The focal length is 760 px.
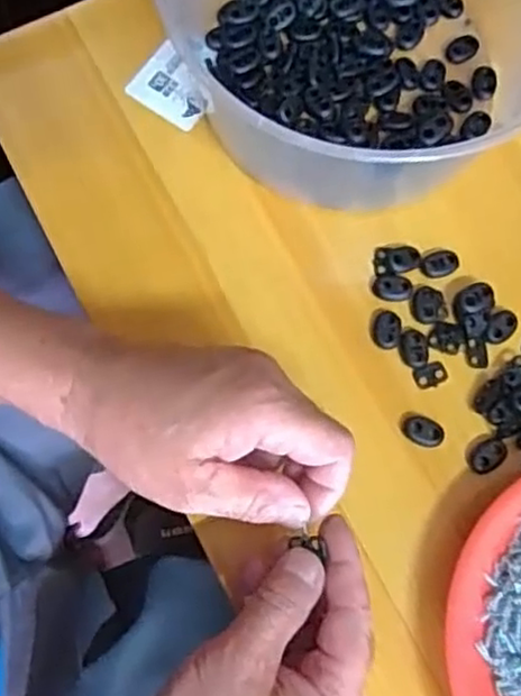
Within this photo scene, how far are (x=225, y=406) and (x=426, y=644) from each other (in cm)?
16.8

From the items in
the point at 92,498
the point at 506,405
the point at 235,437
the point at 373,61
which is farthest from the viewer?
the point at 92,498

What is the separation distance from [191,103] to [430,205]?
0.513 ft

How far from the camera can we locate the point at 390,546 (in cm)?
40.3

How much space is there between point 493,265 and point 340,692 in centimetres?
25.1

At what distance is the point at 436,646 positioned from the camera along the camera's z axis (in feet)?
1.229

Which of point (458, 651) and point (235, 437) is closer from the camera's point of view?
point (235, 437)

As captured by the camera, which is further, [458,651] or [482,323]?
[482,323]

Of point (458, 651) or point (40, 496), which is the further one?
point (40, 496)

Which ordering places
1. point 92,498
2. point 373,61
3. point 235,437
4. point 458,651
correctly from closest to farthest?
point 235,437, point 458,651, point 373,61, point 92,498

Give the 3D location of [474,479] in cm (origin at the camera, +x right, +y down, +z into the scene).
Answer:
(11.5, 7.1, 41.3)

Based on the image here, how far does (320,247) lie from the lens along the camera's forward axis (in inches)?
17.62

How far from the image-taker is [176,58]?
1.530ft

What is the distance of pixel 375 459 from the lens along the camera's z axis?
416mm

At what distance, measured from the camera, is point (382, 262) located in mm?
443

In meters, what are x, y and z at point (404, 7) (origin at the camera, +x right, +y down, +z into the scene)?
(0.090, -0.213, 0.488)

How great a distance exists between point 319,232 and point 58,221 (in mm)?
152

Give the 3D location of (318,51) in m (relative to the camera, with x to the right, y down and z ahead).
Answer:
(0.035, -0.181, 0.471)

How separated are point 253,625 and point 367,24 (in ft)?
1.204

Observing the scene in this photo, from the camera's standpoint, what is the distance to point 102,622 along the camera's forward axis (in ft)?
1.624

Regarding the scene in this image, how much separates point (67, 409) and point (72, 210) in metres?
0.156

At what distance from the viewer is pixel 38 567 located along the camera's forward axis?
475 mm

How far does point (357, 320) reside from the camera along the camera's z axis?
435 millimetres
